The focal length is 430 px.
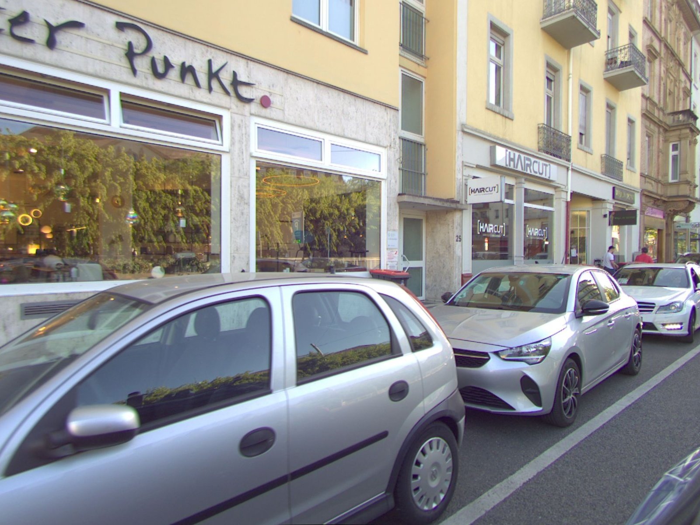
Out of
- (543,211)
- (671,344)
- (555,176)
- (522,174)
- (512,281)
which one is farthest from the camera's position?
(543,211)

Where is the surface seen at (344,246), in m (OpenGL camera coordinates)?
(-0.13, 0.35, -10.15)

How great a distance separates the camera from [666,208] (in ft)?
81.4

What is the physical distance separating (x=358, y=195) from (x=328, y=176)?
3.84 feet

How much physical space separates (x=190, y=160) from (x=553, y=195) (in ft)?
40.0

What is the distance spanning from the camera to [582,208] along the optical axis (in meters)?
20.8

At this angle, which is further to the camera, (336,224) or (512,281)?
(336,224)

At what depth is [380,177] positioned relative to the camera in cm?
894

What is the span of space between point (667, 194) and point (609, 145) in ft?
26.3

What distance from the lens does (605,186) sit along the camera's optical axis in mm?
18125

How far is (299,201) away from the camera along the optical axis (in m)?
11.3

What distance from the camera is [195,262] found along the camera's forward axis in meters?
6.87

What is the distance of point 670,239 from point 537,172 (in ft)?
59.7

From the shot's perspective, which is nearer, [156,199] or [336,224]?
[336,224]

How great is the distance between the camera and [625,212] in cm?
1855

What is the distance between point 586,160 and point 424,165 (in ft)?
28.8

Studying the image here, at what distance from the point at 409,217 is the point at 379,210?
2848mm

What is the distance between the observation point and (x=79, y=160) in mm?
12504

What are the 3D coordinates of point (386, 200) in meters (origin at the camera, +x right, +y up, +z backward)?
(0.76, 1.26, -9.10)

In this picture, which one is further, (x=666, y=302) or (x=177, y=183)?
(x=177, y=183)

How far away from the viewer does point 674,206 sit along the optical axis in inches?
986

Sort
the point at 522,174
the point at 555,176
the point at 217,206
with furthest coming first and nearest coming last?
1. the point at 555,176
2. the point at 522,174
3. the point at 217,206

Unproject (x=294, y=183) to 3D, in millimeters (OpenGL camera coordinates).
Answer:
(-1263, 1732, -9795)
